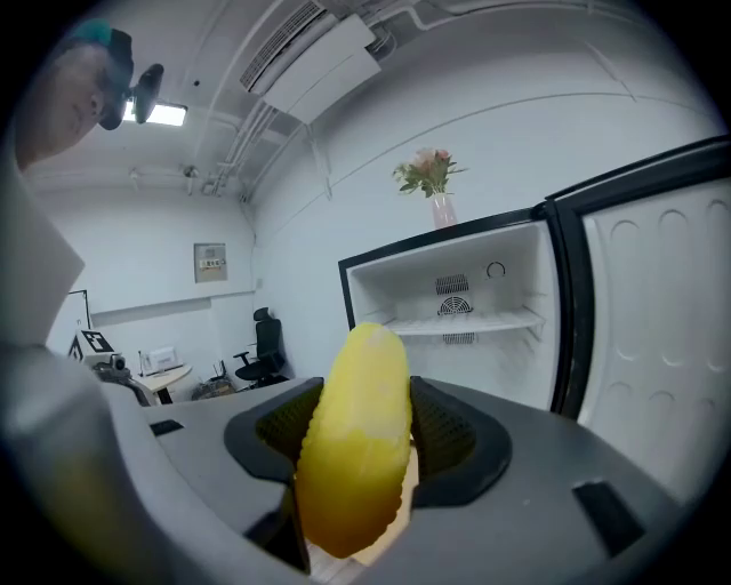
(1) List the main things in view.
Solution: Corn, gripper, open fridge, vase of flowers, office chair, air conditioner, person
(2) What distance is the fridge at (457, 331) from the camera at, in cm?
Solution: about 30.5 centimeters
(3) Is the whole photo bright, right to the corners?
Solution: No, the room is brightly lit but the corners of the photo are black.
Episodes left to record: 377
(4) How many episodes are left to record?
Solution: There are 377 episodes left to record.
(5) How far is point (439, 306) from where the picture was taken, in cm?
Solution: about 47.6 centimeters
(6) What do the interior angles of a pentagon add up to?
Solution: The interior angles of a pentagon add up to 540 degrees.
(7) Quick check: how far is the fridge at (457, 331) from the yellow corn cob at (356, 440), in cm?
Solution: about 30.4 centimeters
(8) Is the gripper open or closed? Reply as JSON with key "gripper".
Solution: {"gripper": "closed"}
